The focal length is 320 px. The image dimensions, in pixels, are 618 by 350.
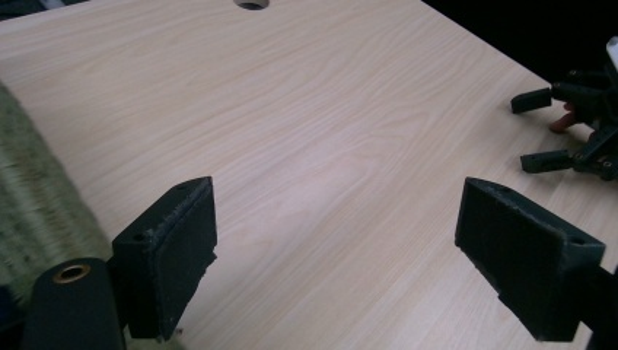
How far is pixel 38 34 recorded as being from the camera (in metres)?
0.330

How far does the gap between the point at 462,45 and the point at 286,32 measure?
26.0 cm

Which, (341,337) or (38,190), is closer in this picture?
(38,190)

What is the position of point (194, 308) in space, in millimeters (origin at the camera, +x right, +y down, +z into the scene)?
(-79, 92, 217)

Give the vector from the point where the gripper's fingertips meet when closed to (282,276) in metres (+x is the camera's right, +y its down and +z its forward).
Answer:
(-0.030, 0.069, 0.125)

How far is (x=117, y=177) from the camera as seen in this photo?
25.9 cm

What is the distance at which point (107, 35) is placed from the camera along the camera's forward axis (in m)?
0.346

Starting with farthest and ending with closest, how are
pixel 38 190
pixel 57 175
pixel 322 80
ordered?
pixel 322 80, pixel 57 175, pixel 38 190

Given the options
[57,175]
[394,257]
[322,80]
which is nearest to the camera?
[57,175]

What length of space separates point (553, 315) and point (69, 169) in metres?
0.313

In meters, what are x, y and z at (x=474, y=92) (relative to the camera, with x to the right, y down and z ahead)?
(0.214, -0.107, 0.408)

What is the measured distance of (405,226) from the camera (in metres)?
0.281

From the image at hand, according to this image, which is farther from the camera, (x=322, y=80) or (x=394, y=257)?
(x=322, y=80)

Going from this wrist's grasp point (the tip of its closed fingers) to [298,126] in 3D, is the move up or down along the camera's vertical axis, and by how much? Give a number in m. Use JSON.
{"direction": "up", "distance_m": 0.057}

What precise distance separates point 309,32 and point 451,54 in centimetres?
20.2

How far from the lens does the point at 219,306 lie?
22.0 centimetres

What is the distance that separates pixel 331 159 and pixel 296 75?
0.396 ft

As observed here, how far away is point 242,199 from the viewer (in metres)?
0.267

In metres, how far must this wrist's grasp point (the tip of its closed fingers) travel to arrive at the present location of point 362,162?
0.203

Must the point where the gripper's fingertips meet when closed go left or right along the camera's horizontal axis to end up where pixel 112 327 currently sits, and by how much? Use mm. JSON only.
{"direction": "left", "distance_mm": 40}

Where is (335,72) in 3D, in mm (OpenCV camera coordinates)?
(32, -124, 379)

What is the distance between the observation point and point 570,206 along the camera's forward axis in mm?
330

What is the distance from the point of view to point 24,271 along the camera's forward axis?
103mm

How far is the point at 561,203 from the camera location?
1.083 feet

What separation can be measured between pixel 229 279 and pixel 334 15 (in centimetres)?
38.0

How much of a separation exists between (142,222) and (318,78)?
1.068 ft

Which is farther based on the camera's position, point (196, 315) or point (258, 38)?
point (258, 38)
